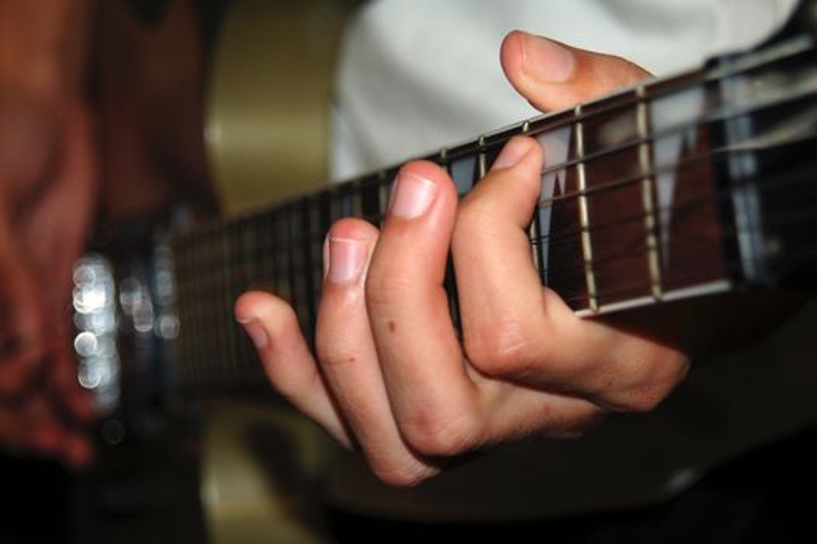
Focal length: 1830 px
- camera-to-metal fret seen at <648, 196> distance (inches): 14.6
- the metal fret seen at <648, 196> breadth (inches): 0.1
- the metal fret seen at <648, 196> len (inches): 1.7
